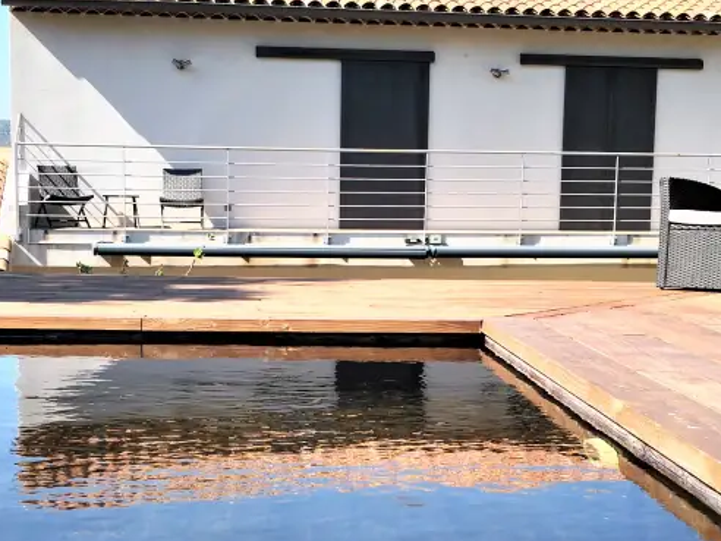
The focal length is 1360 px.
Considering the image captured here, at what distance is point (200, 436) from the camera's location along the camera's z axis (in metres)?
3.94

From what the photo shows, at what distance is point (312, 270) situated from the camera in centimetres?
1011

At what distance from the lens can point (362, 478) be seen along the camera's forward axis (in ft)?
11.3

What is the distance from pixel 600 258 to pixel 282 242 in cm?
295

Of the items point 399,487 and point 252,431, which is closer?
point 399,487

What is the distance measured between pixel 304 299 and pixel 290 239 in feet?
19.3

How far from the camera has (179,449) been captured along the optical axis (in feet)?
12.3

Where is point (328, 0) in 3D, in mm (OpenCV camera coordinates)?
(-307, -2549, 13242)

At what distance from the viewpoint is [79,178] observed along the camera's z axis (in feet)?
41.9

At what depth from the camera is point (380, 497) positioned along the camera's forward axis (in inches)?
128

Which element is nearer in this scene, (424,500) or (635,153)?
(424,500)

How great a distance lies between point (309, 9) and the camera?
42.8ft

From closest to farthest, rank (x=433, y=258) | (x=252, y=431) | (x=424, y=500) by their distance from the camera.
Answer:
(x=424, y=500)
(x=252, y=431)
(x=433, y=258)

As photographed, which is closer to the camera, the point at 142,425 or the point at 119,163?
the point at 142,425

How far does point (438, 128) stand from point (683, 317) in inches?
302

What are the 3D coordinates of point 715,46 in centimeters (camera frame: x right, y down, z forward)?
(357, -223, 1411)

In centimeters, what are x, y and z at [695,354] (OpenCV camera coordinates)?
(118, 30, 483)

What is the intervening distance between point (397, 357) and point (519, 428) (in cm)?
157

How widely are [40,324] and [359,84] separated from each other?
326 inches

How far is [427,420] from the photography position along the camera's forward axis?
14.2 feet

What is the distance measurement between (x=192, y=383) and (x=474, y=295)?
9.97 feet

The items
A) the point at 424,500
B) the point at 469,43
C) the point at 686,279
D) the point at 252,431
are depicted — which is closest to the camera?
the point at 424,500

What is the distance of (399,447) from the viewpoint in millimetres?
3867
